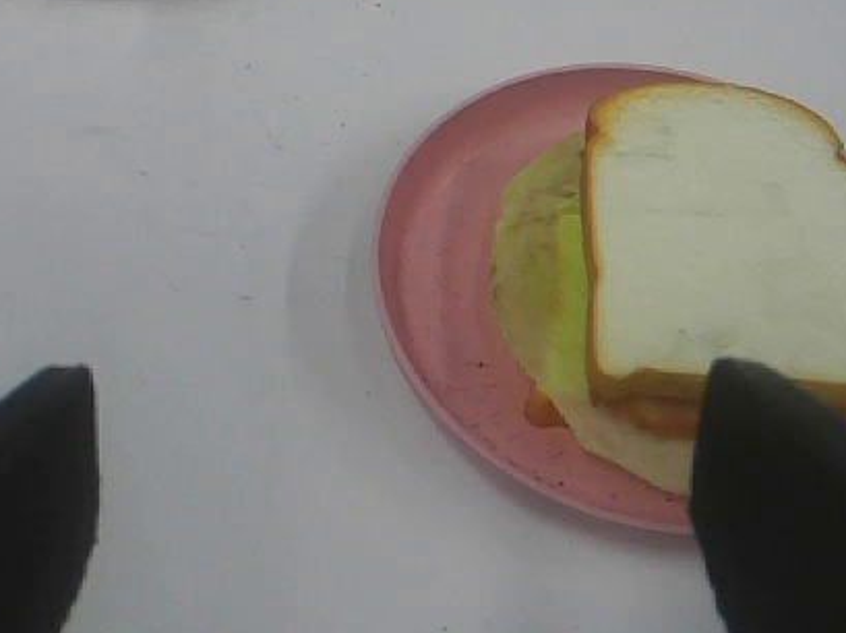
The off-center distance of the pink plate at <439, 251> from the gripper centerline is 0.9 inches right.
Along the tool axis, the pink plate at <439, 251> sits beyond the tool tip by 11.2 inches.
The axial distance from the jaws to the sandwich at <729, 251> is 9.1 inches.
